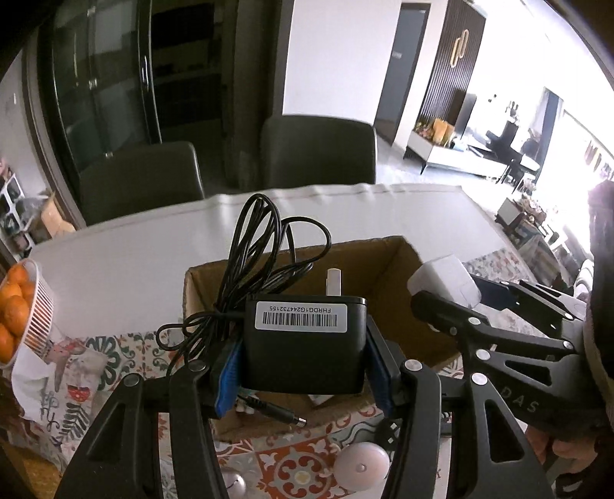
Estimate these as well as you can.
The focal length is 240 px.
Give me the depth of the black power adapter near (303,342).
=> 0.090 m
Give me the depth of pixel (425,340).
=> 0.232 m
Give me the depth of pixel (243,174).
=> 1.578 m
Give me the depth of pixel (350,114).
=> 1.225 m
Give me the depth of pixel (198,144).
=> 2.084 m
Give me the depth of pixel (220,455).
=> 0.207 m
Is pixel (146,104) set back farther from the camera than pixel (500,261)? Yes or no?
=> yes
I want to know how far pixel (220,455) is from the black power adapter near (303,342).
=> 0.264 m
